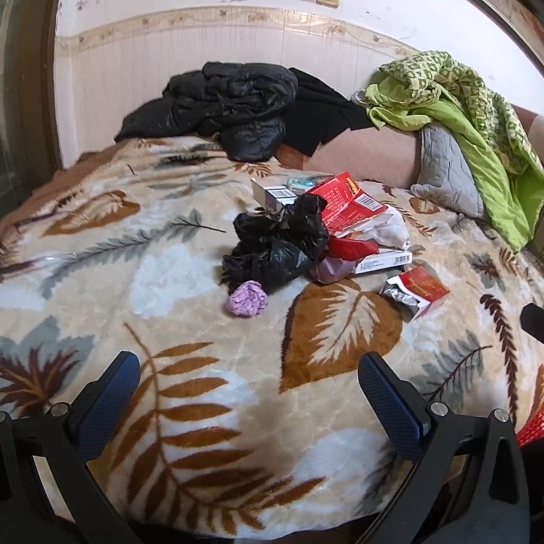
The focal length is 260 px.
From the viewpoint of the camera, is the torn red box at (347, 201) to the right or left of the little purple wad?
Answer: right
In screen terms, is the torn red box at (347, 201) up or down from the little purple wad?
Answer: up
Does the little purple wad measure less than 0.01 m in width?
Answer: no
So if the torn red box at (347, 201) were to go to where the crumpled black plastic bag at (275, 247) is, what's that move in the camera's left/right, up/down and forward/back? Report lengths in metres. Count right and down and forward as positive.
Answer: -0.083, 0.057, -0.033
